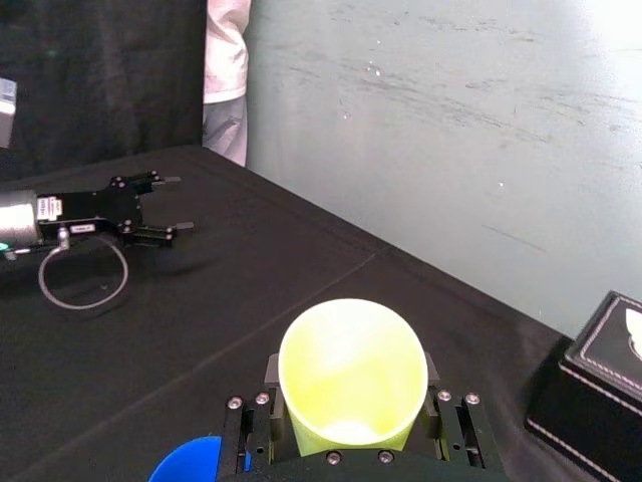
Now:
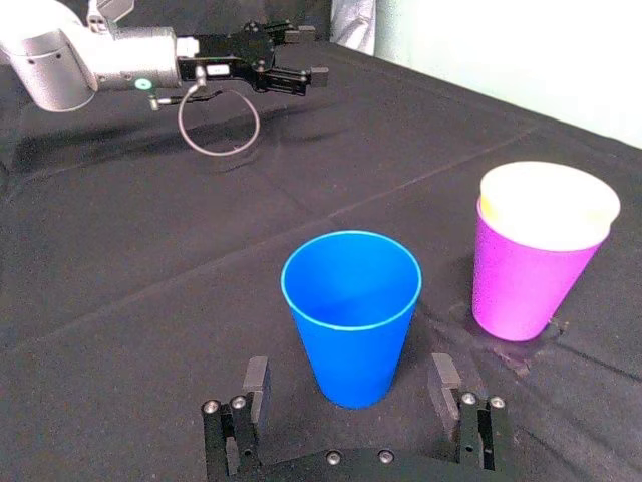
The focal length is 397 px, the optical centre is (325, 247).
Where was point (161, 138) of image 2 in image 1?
[17, 274]
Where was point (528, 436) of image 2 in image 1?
out of view
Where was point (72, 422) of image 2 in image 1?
out of view
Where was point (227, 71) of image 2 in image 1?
[92, 228]
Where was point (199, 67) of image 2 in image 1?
[62, 229]
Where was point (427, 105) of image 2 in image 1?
[289, 229]
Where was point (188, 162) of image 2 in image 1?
[46, 309]
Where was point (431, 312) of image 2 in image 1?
hidden
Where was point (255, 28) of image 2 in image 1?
[121, 183]
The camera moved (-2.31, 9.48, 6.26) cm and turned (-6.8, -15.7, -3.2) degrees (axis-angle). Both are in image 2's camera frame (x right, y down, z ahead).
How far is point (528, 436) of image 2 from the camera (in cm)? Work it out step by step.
In image 1: out of view, so can't triangulate
Depth ~ 19.8 cm
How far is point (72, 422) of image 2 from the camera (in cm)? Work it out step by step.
In image 1: out of view, so can't triangulate
Depth ~ 22.0 cm
